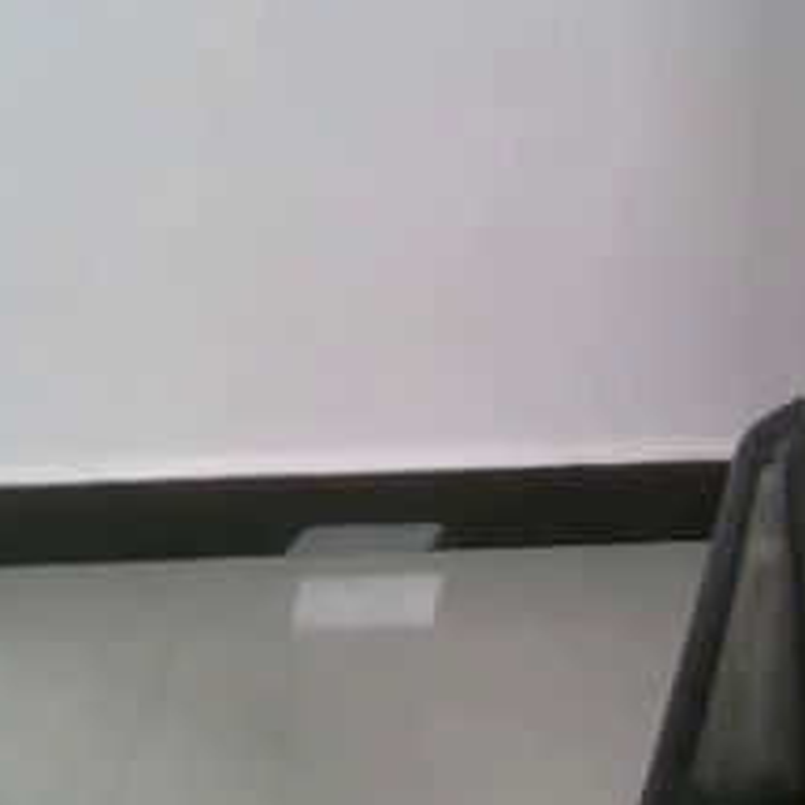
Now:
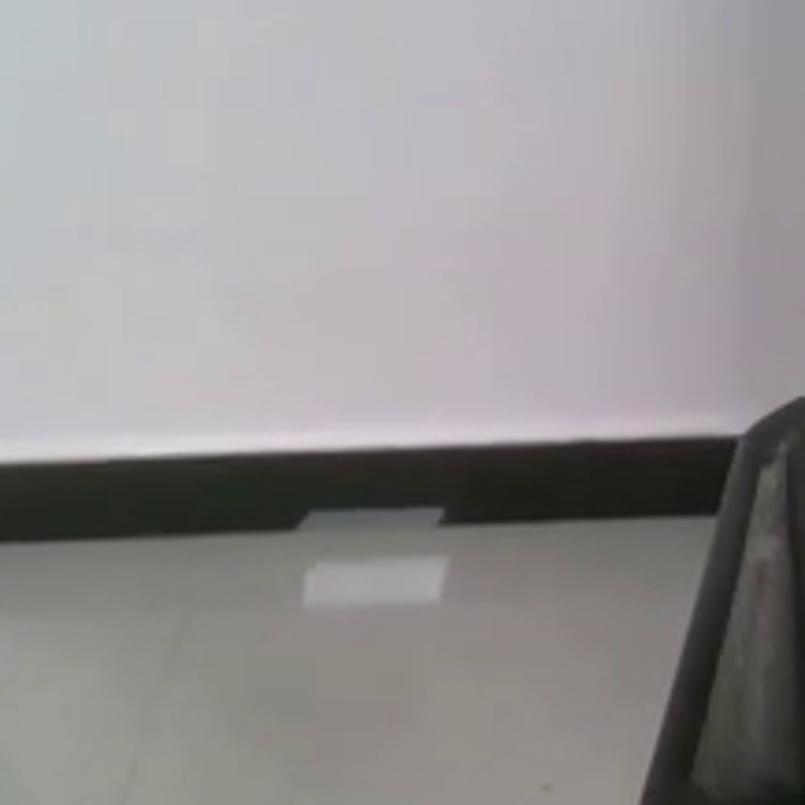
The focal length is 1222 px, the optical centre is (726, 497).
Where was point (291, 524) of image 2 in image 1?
[280, 549]
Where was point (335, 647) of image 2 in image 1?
[326, 675]
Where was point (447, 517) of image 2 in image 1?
[439, 539]
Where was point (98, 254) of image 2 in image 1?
[81, 275]
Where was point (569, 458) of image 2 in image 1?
[565, 481]
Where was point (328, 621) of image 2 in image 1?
[318, 648]
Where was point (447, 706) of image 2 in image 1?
[439, 738]
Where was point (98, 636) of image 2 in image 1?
[82, 663]
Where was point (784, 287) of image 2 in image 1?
[786, 309]
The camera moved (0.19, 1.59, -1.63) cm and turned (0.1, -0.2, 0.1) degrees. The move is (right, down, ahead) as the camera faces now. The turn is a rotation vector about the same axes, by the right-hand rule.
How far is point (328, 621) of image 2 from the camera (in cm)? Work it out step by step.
Match in image 1: (318, 648)
Lens distortion: small
With the camera's turn undone = (318, 648) rotated by (-0.1, 0.2, -0.1) degrees = (323, 651)
Shift in y = 651 − 621 = 30 px
Pixels from centre = 651 − 497 = 154 px
Depth = (focal length × move down − pixels from centre × move ahead) / shift = (1222 × 1.59 − 154 × (-1.63)) / 30 = (1942.98 − (-251.02)) / 30 = 2194 / 30 = 73.1 cm
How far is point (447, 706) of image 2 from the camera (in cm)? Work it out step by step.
Match in image 1: (439, 738)
Lens distortion: small
With the camera's turn undone = (439, 738) rotated by (-0.1, 0.2, -0.1) degrees = (444, 741)
Shift in y = 741 − 706 = 35 px
Pixels from centre = 741 − 497 = 244 px
Depth = (focal length × move down − pixels from centre × move ahead) / shift = (1222 × 1.59 − 244 × (-1.63)) / 35 = (1942.98 − (-397.72)) / 35 = 2340.7 / 35 = 66.9 cm
